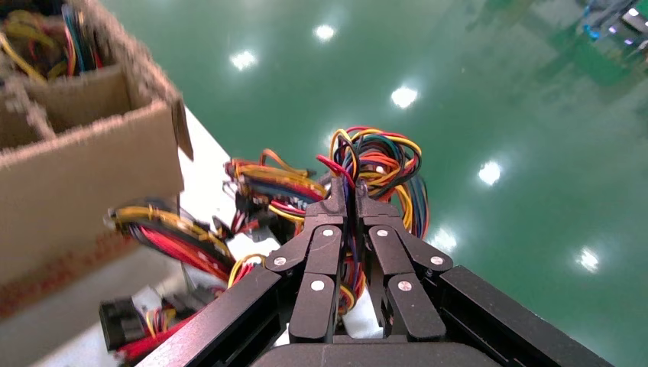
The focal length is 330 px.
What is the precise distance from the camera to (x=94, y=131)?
0.275 m

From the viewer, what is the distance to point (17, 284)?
310mm

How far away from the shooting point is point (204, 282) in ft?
0.898

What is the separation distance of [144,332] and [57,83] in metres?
0.250

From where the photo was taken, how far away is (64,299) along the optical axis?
33.0 centimetres

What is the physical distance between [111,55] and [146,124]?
0.107m

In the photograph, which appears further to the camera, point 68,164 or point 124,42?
point 124,42

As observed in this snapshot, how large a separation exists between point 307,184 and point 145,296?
0.533ft

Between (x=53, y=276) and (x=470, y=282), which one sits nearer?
(x=470, y=282)

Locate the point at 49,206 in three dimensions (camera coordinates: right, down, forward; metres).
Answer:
(-0.237, 0.017, 0.282)

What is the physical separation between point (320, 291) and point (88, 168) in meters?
0.289

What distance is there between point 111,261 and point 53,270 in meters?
0.050

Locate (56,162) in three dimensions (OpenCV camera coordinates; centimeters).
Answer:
(-21.5, -2.0, 26.2)

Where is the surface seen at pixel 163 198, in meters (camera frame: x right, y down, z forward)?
(-0.191, 0.013, 0.389)

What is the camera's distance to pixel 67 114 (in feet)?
1.073

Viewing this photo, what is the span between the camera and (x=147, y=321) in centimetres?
22.2

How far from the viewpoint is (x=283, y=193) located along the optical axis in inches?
12.29

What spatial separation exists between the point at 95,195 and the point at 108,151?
0.052 m

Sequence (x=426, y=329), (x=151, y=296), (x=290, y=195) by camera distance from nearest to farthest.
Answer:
(x=426, y=329) < (x=151, y=296) < (x=290, y=195)

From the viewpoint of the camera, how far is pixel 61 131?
1.090ft

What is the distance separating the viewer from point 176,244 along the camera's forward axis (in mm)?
255

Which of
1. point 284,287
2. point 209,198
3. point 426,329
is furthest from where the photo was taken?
point 209,198

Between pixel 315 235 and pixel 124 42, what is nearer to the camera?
pixel 315 235
